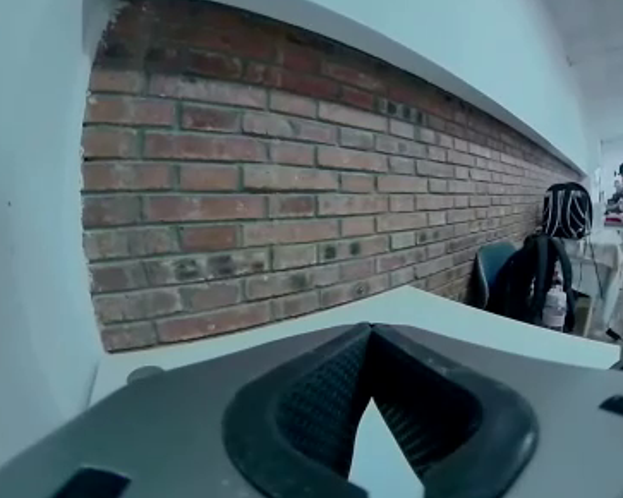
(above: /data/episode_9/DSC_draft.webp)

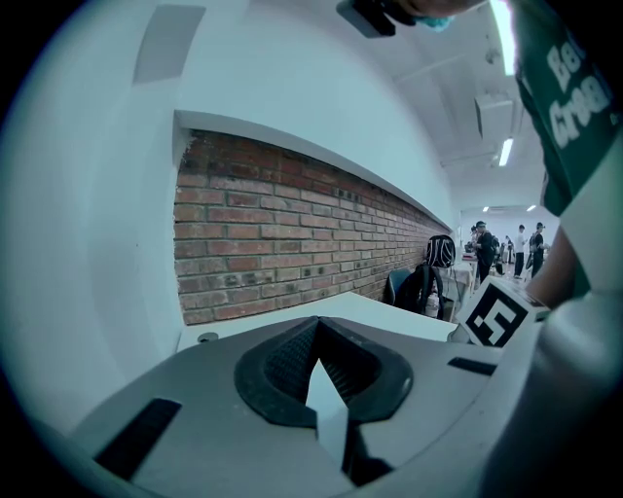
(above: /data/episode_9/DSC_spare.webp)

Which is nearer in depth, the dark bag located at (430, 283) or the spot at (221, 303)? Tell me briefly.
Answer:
the spot at (221, 303)
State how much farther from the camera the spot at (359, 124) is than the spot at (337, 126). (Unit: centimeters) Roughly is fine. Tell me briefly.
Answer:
Close to 10 cm.
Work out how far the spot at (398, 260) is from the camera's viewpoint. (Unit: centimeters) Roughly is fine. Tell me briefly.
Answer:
About 127 cm.
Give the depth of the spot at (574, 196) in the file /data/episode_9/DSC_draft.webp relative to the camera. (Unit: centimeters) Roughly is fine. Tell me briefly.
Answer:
Somewhere near 118 cm.
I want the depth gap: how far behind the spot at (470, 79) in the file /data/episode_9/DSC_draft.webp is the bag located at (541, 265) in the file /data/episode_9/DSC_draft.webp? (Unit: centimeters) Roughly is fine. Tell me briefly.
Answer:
My estimate is 13 cm.
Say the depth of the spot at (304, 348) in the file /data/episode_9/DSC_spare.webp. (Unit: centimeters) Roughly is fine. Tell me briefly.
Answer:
9 cm.
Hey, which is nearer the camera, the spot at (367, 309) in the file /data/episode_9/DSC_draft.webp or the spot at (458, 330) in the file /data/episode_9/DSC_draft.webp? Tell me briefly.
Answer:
Going with the spot at (458, 330) in the file /data/episode_9/DSC_draft.webp.
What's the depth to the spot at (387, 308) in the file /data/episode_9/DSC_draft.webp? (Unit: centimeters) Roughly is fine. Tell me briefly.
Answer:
Approximately 69 cm.
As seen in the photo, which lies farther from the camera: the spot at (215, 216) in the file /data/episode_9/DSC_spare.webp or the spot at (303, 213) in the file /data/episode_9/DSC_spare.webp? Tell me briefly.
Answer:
It's the spot at (303, 213) in the file /data/episode_9/DSC_spare.webp.
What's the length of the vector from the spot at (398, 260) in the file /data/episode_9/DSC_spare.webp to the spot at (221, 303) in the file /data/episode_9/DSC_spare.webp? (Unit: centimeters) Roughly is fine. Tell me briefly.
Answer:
The distance is about 138 cm.
